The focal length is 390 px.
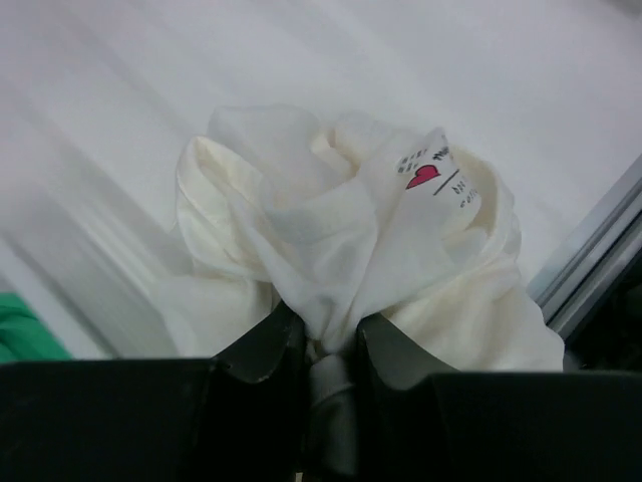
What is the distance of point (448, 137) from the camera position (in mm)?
344

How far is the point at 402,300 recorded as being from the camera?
0.119 metres

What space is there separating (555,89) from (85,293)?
447mm

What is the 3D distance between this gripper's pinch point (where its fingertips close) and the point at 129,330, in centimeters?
24.1

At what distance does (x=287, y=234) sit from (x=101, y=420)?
0.319 ft

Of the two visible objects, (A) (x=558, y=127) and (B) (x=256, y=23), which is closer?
(A) (x=558, y=127)

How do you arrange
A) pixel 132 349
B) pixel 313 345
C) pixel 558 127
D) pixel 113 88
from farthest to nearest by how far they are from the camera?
pixel 113 88 > pixel 558 127 > pixel 132 349 > pixel 313 345

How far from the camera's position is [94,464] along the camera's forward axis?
30mm

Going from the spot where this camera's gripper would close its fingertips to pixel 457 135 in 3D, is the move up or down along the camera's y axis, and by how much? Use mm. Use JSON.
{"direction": "up", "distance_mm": 113}

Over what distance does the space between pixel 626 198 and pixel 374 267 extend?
322mm

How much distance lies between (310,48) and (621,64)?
0.284 m

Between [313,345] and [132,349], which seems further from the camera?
[132,349]

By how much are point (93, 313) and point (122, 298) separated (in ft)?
0.088

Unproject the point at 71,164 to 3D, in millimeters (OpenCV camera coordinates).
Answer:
(-231, -70, 351)

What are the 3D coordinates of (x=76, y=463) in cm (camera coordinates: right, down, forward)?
(-1.9, 1.7, 3.0)

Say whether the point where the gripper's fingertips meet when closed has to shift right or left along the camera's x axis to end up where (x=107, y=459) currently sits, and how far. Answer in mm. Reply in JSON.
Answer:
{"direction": "left", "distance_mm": 18}

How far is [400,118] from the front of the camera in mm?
347

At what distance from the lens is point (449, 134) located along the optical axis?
1.129 ft

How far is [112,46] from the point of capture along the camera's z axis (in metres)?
0.373

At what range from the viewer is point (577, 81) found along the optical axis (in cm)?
35.0

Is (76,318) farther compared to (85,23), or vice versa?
(85,23)

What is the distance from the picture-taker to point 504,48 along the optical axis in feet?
1.175

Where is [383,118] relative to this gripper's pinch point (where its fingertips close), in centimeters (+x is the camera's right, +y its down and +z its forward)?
(5.0, -12.8, 19.9)

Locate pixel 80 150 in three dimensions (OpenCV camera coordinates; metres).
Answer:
(-0.224, -0.083, 0.354)

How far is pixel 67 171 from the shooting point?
0.350 m

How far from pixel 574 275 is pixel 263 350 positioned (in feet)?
1.033

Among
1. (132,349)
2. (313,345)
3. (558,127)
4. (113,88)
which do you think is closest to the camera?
(313,345)
